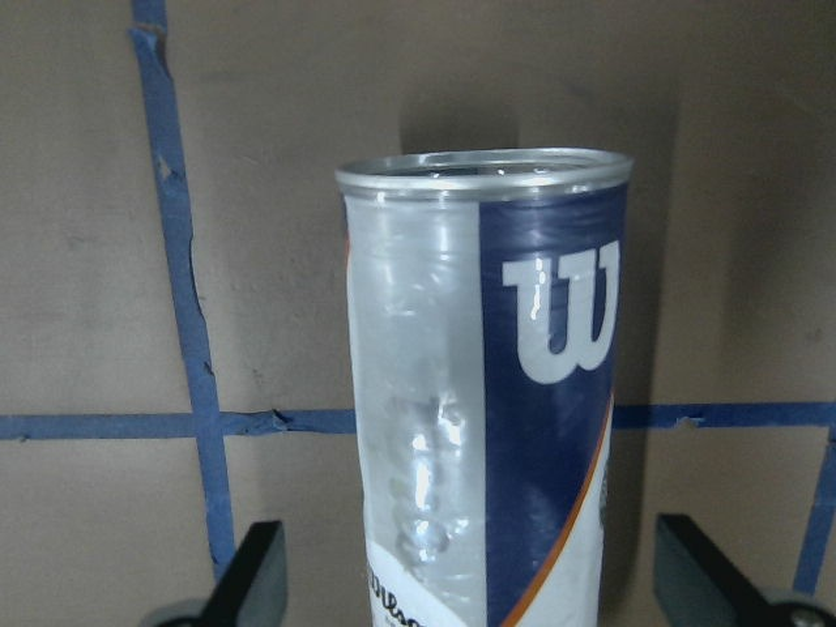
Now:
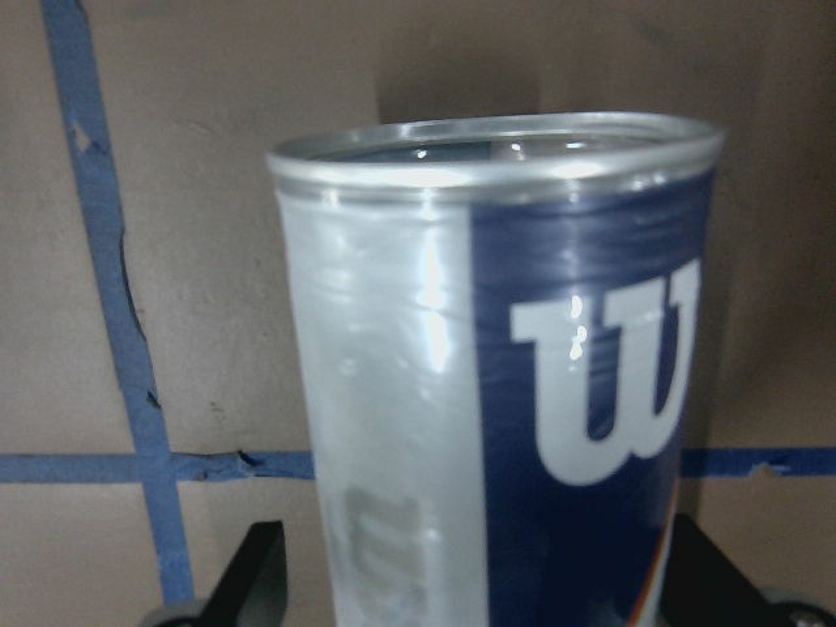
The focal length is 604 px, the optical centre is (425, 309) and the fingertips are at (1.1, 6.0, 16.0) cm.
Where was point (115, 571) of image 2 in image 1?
[170, 513]
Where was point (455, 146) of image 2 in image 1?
[456, 170]
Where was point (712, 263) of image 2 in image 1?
[633, 253]
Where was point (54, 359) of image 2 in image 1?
[132, 336]
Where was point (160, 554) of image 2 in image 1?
[207, 498]
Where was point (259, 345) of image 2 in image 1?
[291, 324]
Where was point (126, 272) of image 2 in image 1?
[192, 268]
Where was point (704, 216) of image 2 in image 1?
[621, 214]
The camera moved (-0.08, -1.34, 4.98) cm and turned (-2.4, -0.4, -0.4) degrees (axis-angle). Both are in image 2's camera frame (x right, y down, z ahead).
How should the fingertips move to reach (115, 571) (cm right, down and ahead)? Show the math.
Match in image 1: (170, 513)
Lens distortion: small
Corrected for the turn = (170, 513) rotated by (2.4, 0.4, 0.4) degrees = (177, 483)
Shift in y = 483 - 571 = -88 px
Pixels from centre = 483 - 309 = 174 px
Depth = (focal length * move down - pixels from centre * move ahead) / shift = (604 * (-1.34) - 174 * 4.98) / (-88) = (-809.36 - 866.52) / (-88) = -1675.88 / (-88) = 19.0 cm
Right of the camera = (x - centre x) * depth / focal length = (115 - 425) * 19.0 / 604 = -9.8 cm
Down from the camera = (y - centre y) * depth / focal length = (571 - 309) * 19.0 / 604 = 8.2 cm
Offset = (right, down, depth) - fingertips = (-9.8, 8.2, 19.0) - (1.1, 6.0, 16.0) = (-10.9, 2.2, 3.0) cm
Between the fingers? no
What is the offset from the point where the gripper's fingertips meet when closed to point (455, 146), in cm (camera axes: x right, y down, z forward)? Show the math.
Match in image 1: (456, 170)
Lens distortion: too large to triangulate
Depth ~ 14.2 cm
Right of the camera = (x - centre x) * depth / focal length = (455 - 425) * 14.2 / 604 = 0.7 cm
Down from the camera = (y - centre y) * depth / focal length = (146 - 309) * 14.2 / 604 = -3.8 cm
Offset = (right, down, depth) - fingertips = (0.7, -3.8, 14.2) - (1.1, 6.0, 16.0) = (-0.4, -9.8, -1.8) cm
Between the fingers? no
